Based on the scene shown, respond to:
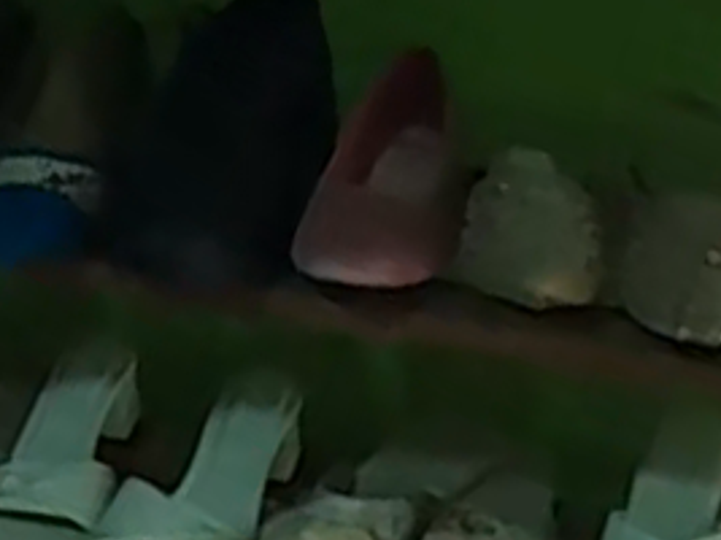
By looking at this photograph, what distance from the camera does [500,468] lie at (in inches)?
43.58

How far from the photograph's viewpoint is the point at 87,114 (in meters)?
0.928

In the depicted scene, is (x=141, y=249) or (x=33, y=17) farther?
(x=33, y=17)

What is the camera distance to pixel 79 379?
1133mm

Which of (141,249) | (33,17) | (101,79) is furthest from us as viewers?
(33,17)

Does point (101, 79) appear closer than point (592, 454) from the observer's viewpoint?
Yes

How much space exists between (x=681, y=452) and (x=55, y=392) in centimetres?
42.5

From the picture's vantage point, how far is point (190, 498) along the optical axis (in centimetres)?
105.3

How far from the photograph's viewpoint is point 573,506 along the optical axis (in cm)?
108.7

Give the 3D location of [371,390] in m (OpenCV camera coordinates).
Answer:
(0.009, 0.096, 1.300)

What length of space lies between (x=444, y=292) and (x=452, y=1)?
0.300m

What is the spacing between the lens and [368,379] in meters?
1.313

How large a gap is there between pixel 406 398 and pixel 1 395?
0.322 meters

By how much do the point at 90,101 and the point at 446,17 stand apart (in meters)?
0.286

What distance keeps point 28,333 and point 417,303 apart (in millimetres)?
492

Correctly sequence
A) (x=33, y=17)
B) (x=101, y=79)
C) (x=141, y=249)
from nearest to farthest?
1. (x=141, y=249)
2. (x=101, y=79)
3. (x=33, y=17)

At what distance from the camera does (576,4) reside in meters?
1.113

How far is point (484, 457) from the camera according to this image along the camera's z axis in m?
1.125

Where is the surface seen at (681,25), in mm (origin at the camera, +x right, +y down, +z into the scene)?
(211, -161, 1113)

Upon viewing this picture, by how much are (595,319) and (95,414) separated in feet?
1.346

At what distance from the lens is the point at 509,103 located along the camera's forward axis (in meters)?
1.127

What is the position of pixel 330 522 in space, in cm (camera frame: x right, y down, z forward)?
(-1.7, 15.1, 96.8)
